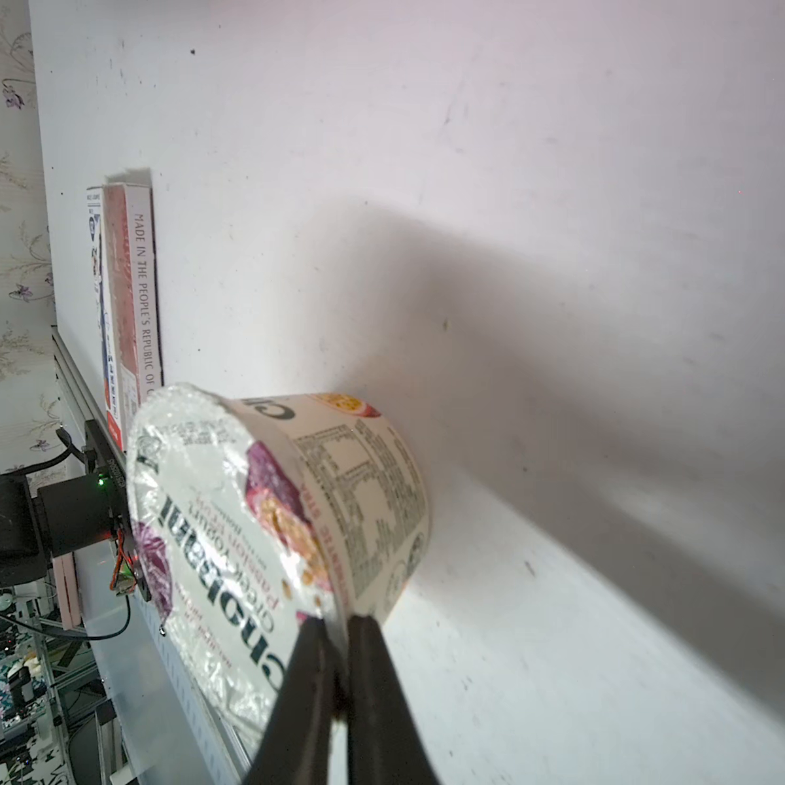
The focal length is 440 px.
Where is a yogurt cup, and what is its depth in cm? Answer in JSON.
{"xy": [276, 492], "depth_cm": 8.7}
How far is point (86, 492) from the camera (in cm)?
41.7
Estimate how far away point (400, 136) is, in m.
0.118
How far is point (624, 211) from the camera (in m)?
0.082
